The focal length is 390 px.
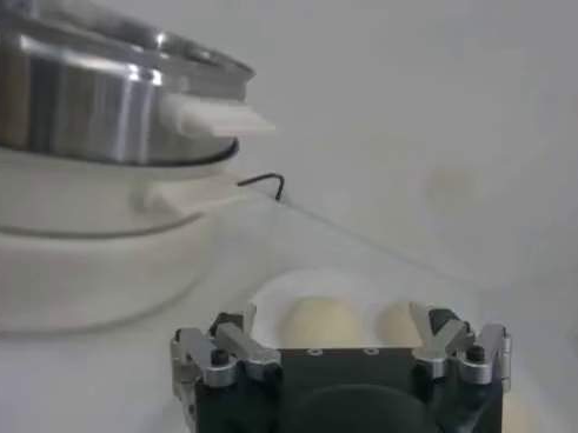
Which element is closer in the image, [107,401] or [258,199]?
[107,401]

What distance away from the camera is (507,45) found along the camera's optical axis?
478mm

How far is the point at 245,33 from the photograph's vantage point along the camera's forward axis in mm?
689

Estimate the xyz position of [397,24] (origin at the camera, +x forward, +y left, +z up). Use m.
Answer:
(0.561, -0.159, 0.282)

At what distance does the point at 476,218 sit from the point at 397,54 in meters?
0.265

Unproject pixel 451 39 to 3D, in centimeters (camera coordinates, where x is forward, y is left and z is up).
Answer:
(51.6, -22.2, 24.2)

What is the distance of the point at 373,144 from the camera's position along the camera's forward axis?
58.7 cm

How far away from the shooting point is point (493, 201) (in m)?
0.512

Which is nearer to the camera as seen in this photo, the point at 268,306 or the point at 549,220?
the point at 268,306

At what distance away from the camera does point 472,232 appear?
1.747ft

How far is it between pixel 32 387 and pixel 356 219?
0.469m

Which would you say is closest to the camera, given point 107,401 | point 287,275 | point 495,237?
point 107,401

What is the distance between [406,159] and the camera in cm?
56.5

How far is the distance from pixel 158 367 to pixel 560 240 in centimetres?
49.3

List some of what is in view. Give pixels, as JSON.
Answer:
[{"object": "buns", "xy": [320, 319]}]

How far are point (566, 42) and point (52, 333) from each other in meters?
0.600

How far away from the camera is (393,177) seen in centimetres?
57.9

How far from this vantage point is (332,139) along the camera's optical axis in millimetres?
621
